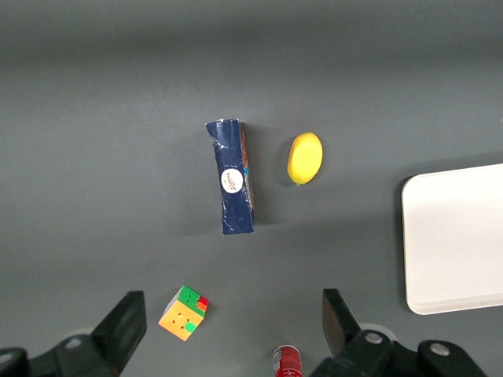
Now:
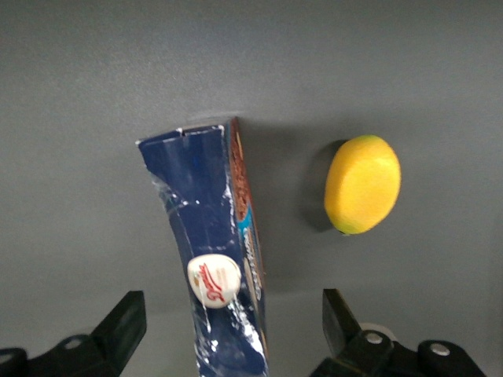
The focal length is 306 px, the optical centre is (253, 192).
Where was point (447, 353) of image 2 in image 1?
on the gripper
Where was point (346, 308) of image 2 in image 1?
on the gripper
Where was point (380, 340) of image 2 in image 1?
on the gripper
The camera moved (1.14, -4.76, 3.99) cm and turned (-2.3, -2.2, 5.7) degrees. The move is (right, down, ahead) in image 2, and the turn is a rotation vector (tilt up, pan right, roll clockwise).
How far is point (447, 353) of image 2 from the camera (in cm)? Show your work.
Same point in image 1: it moves with the camera, so can't triangulate
Depth by eye: about 9.1 cm
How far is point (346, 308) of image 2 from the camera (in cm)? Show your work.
Same point in image 1: it moves with the camera, so can't triangulate
Depth by eye: about 12.5 cm
